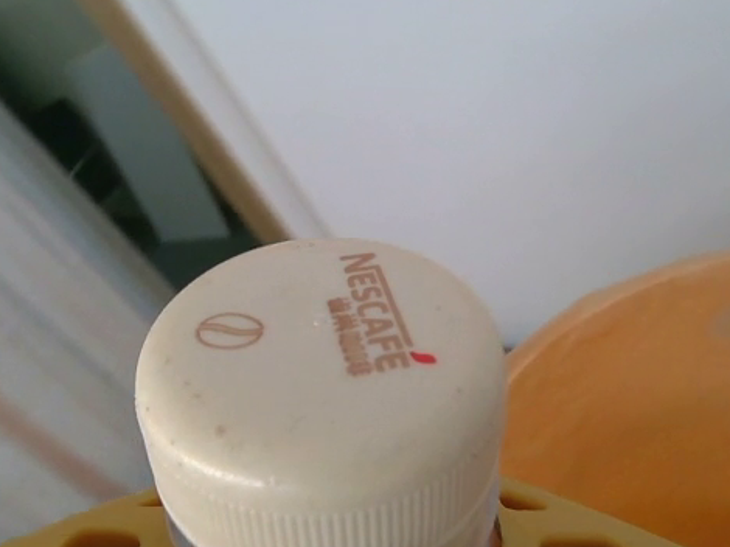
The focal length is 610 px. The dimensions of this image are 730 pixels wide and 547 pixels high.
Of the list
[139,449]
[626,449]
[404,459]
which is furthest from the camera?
[139,449]

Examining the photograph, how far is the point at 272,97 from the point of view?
1.992 ft

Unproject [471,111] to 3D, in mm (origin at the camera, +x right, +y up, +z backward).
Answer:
(89, 136, -516)

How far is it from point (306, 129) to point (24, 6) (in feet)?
9.65

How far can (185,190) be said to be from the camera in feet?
11.11

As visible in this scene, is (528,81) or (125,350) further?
(125,350)

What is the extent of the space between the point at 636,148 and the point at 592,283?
0.16 m

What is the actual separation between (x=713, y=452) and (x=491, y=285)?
33.8cm

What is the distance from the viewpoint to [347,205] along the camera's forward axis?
0.68 m

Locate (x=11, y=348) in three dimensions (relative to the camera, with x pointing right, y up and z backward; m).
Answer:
(-0.439, -0.094, -0.741)

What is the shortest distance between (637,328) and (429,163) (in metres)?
0.32

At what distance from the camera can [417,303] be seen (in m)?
0.06

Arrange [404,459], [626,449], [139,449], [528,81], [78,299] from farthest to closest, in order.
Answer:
[139,449] > [78,299] > [528,81] > [626,449] > [404,459]

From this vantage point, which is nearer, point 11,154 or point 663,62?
point 663,62

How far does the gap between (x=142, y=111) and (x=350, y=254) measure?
3.30m

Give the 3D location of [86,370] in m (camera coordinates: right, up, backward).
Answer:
(-0.378, -0.132, -0.814)

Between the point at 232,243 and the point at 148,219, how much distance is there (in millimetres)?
842

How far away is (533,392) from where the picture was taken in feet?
0.97

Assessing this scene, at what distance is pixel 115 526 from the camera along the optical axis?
0.07 m

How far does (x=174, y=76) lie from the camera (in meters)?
0.64

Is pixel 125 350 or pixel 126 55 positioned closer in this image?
pixel 126 55

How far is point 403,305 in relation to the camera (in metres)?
0.06

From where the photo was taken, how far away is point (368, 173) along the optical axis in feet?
2.06
